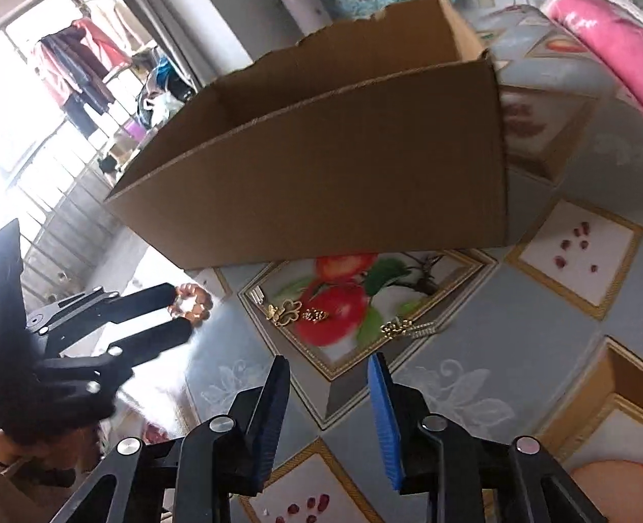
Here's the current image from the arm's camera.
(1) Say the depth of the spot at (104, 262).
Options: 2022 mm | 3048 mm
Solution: 2022 mm
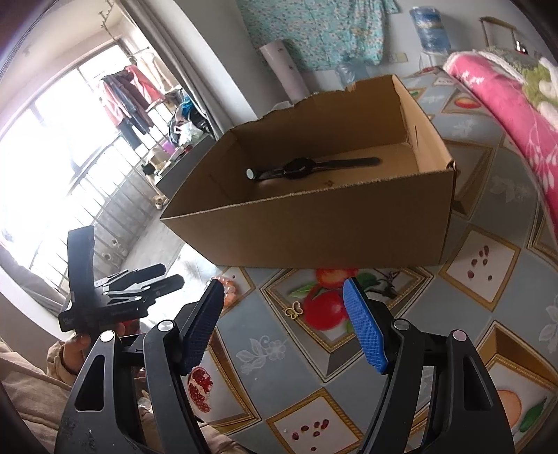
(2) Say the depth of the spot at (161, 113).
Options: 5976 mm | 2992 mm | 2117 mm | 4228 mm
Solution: 2117 mm
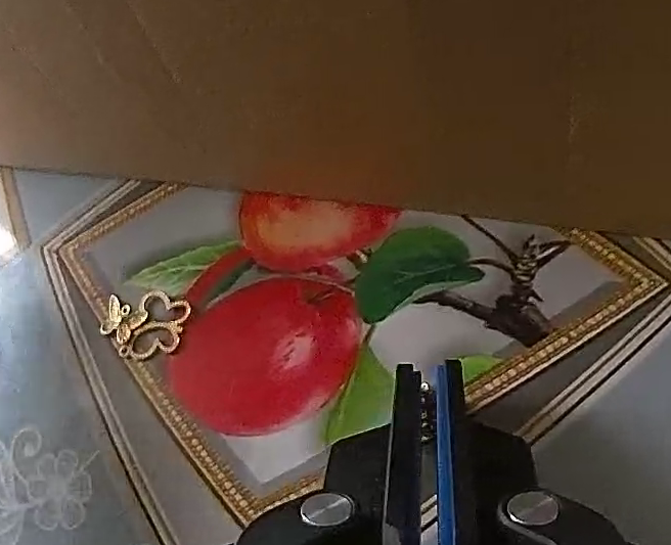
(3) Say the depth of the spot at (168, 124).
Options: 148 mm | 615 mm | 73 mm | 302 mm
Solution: 148 mm
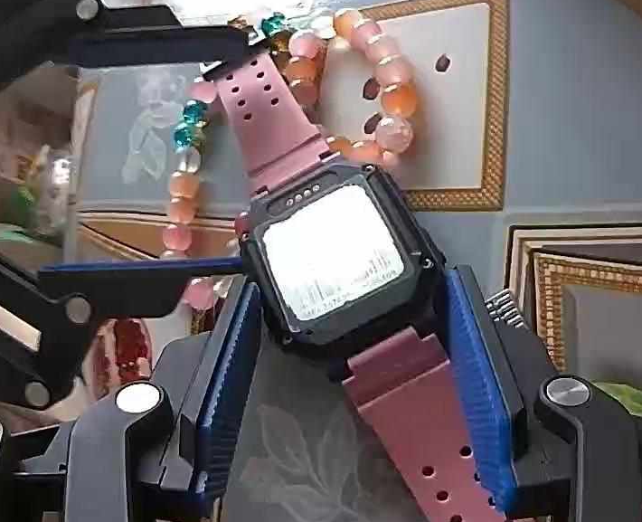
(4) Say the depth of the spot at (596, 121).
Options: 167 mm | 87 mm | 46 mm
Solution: 167 mm
